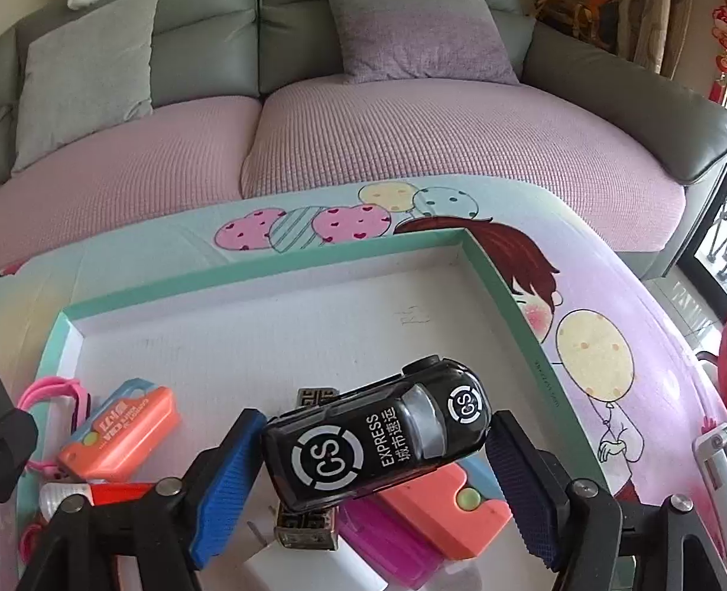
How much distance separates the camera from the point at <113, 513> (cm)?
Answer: approximately 5.9 centimeters
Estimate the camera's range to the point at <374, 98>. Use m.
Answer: approximately 0.540 meters
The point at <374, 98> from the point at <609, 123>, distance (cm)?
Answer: approximately 49.5 centimeters
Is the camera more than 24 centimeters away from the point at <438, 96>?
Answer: yes
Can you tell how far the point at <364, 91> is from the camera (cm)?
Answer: approximately 57.7 centimeters
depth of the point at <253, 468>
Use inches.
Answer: approximately 3.7 inches
